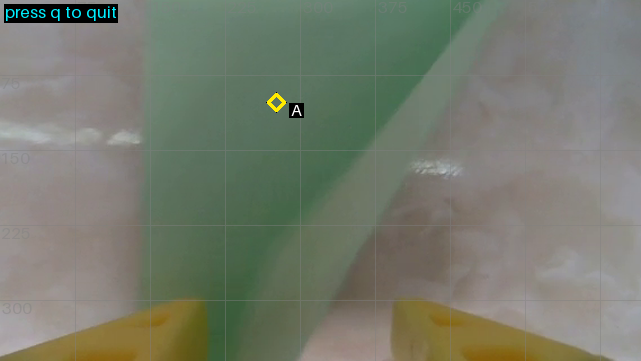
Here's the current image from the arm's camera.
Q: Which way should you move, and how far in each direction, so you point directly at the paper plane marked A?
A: left 0.6 cm and up 3.7 cm
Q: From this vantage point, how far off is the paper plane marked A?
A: 10.6 cm
